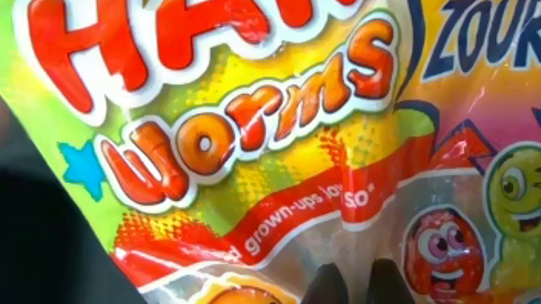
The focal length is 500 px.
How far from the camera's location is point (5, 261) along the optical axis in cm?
32.8

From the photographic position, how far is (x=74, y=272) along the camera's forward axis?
0.369m

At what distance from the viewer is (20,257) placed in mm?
336

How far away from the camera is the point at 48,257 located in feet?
1.155

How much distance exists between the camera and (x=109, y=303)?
362 mm

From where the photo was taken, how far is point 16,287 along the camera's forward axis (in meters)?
0.331

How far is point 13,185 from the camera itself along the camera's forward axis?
338 millimetres
